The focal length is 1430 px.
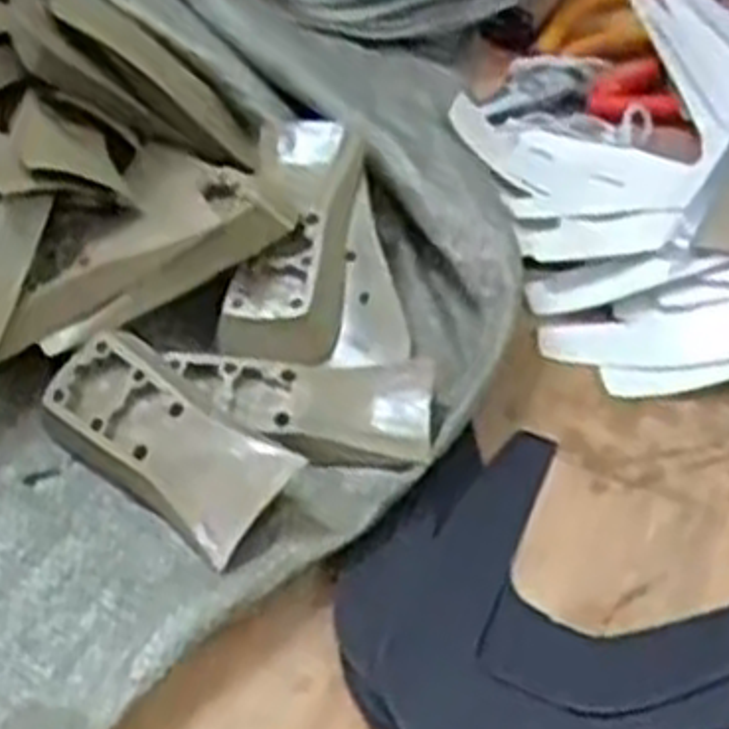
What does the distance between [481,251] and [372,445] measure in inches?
3.69

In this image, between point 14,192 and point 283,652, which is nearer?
point 283,652

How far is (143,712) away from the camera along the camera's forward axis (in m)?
0.42

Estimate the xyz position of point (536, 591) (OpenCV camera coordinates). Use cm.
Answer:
(5.5, 7.3, 46.2)

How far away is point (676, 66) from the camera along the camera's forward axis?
63.1cm

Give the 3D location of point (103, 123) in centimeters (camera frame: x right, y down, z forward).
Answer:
(-10.1, -9.3, 54.9)

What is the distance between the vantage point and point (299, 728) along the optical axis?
42.2cm

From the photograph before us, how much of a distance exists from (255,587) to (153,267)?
0.13 metres

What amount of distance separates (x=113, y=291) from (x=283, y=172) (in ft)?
0.29

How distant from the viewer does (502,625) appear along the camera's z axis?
1.470 feet

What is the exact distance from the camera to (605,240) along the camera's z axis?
559 mm

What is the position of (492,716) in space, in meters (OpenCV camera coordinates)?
(0.038, 0.103, 0.424)

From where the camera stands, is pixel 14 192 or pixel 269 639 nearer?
pixel 269 639

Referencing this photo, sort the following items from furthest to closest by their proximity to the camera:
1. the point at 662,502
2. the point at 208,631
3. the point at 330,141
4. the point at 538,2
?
the point at 538,2, the point at 330,141, the point at 662,502, the point at 208,631

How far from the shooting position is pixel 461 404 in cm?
50.7

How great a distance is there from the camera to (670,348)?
529 mm

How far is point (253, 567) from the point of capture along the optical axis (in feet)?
1.46

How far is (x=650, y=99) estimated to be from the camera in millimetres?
629

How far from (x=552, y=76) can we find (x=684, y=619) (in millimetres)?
286

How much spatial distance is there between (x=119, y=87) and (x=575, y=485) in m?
0.23

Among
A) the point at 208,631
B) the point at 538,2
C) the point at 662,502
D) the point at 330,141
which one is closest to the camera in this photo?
the point at 208,631

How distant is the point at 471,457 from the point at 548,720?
0.10m

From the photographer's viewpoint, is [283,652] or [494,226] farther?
[494,226]
